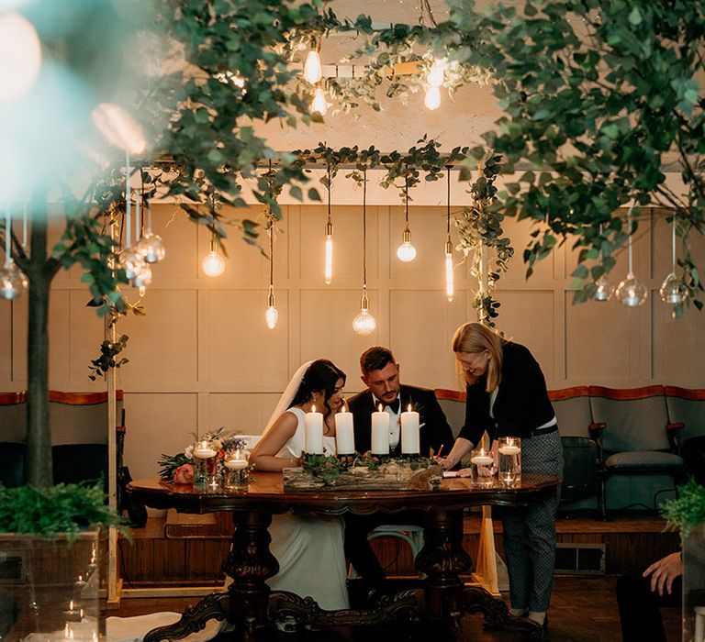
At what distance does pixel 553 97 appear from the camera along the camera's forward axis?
2814 millimetres

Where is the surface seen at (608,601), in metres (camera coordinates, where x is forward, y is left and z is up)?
(6.20, -1.48, -1.62)

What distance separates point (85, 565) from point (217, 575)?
13.2 ft

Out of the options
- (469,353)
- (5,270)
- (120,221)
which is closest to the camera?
(5,270)

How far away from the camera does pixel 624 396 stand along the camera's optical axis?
8539mm

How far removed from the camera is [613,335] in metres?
9.03

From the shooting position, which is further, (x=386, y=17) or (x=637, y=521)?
(x=637, y=521)

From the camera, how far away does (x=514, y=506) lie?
4871 mm

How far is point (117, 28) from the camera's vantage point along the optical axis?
289cm

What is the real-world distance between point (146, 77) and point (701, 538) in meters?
1.97

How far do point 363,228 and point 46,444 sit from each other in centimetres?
568

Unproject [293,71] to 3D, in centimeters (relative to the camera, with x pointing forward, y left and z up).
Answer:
(273, 15, 63)

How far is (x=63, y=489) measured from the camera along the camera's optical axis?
291 cm

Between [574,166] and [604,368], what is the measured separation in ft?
21.1

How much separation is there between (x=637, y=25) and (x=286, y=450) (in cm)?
351

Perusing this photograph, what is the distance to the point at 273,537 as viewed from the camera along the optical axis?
5465mm

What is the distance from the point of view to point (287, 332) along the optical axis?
28.9 feet

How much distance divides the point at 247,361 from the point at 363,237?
1.39 m

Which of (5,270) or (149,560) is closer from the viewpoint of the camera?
(5,270)

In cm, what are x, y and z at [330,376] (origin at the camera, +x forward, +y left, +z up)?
(562, 11, -29)

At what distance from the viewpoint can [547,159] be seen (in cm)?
280

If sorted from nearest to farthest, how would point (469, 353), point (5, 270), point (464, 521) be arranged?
point (5, 270)
point (469, 353)
point (464, 521)

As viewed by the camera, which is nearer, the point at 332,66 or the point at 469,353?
the point at 469,353
